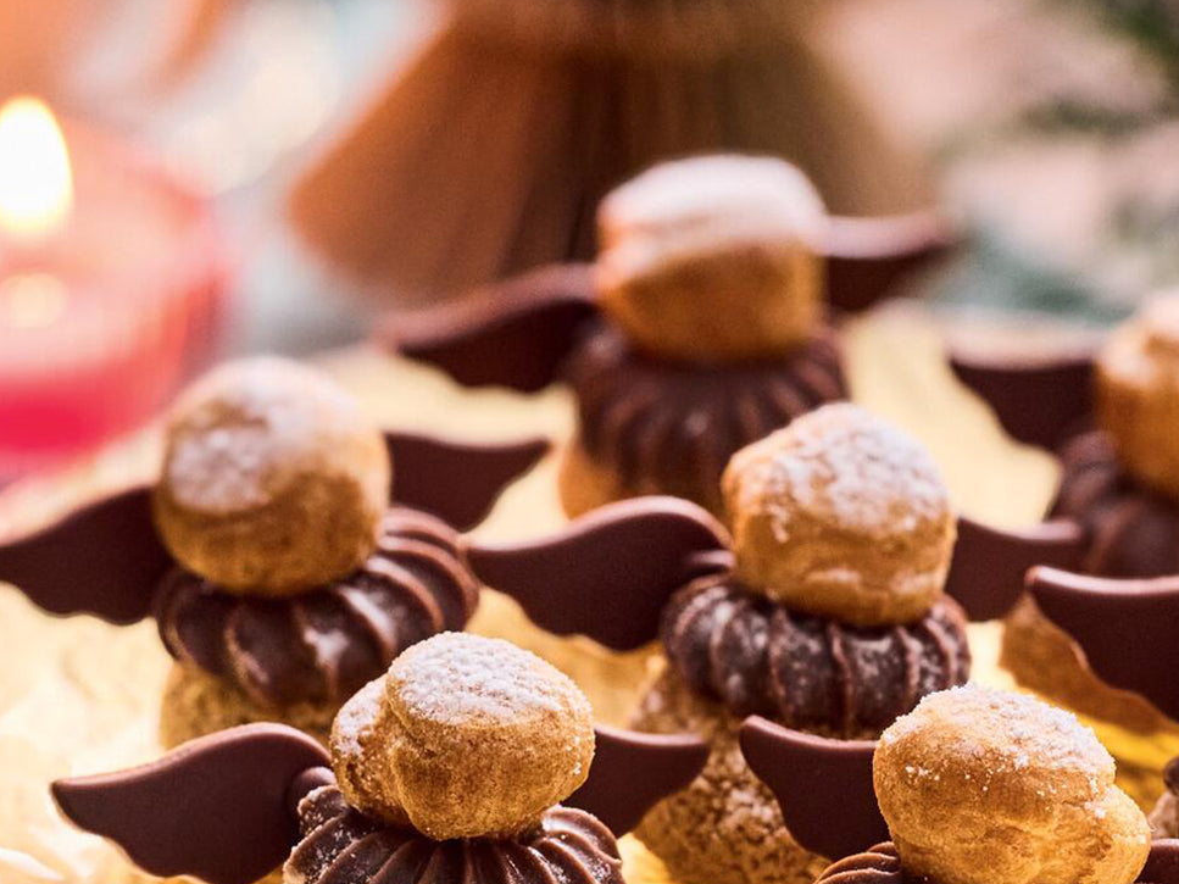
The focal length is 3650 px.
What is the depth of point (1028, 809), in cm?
38.1
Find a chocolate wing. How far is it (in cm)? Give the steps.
Position in the image: (203, 805)
Edges: (72, 822), (328, 763)
Size in pixels = sqrt((328 - 72)**2 + (822 - 763)**2) = 263 px
Physical size ~ 3.0 cm
Distance = focal length * physical size / size in pixels = 3650 * 3.0 / 263 = 41.6 cm
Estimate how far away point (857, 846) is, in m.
0.415
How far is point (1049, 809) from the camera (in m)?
0.381
